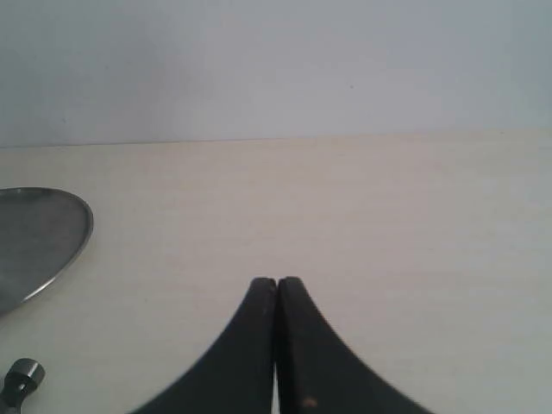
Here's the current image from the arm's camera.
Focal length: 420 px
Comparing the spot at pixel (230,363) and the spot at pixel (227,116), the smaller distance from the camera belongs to the spot at pixel (230,363).
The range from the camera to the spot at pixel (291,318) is 93 millimetres.
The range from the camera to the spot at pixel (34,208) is 521 millimetres.
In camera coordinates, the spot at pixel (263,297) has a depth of 102 millimetres.
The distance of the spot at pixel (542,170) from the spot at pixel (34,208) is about 641 millimetres.
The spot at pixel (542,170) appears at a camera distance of 556 millimetres.
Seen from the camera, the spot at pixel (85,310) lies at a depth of 377 millimetres.
